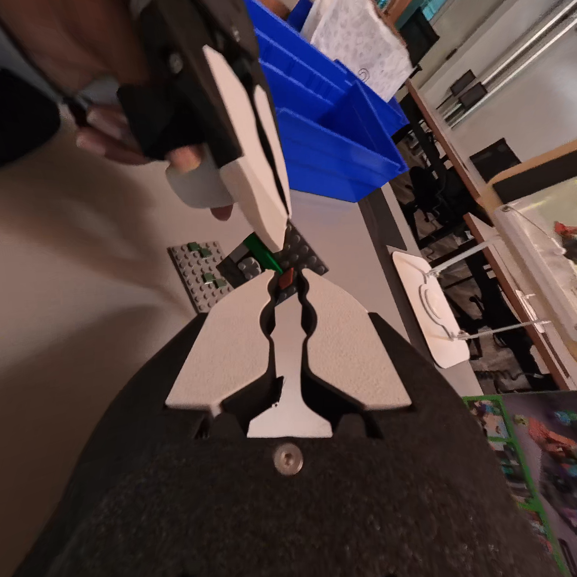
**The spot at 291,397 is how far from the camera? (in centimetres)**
about 22.1 cm

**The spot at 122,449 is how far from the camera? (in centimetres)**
about 5.5 cm

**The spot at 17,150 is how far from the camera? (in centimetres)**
about 16.6 cm

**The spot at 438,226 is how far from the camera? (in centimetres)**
about 312.0 cm

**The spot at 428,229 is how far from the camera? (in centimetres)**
about 301.4 cm

